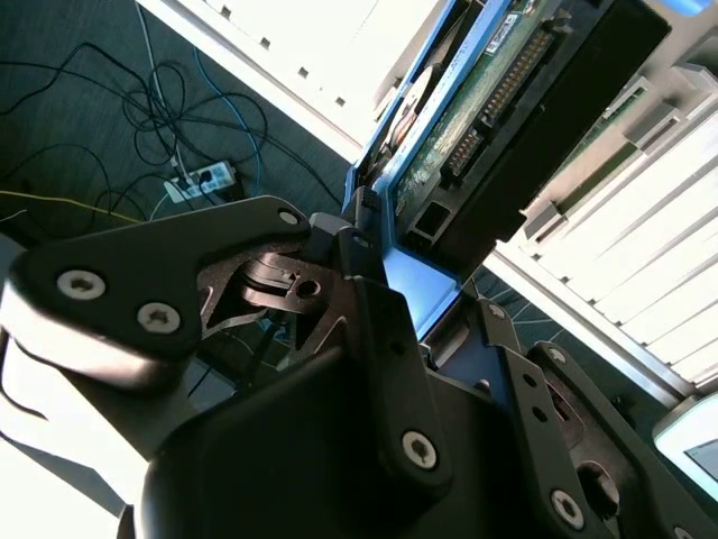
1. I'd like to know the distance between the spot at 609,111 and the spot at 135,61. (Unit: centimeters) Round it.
128
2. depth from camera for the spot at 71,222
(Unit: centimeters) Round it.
152
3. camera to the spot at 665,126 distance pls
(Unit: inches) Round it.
13
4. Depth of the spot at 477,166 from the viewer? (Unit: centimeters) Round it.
12
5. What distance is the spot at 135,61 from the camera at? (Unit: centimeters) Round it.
122
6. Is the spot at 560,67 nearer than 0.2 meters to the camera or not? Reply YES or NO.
YES
